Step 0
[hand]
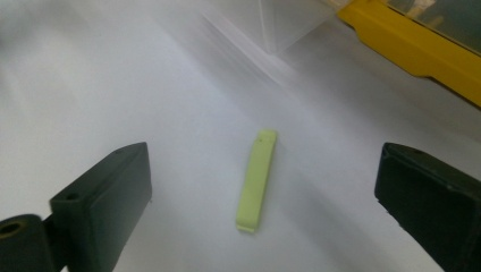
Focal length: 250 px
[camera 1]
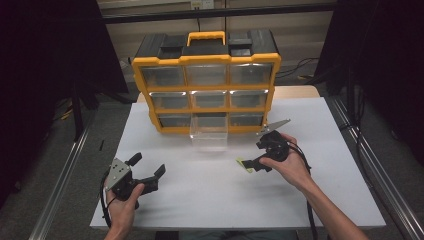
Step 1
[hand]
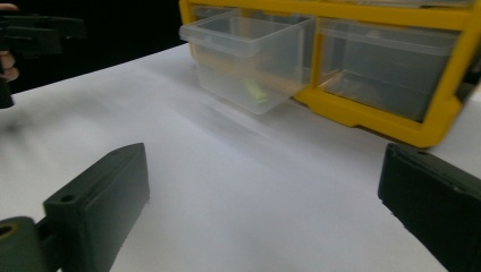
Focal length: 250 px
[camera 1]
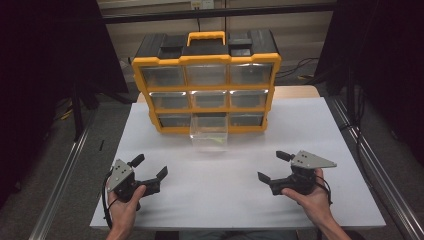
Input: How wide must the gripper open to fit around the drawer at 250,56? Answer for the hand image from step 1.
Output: approx. 13.9 cm
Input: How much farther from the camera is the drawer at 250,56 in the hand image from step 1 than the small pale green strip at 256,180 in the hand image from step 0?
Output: 5.8 cm
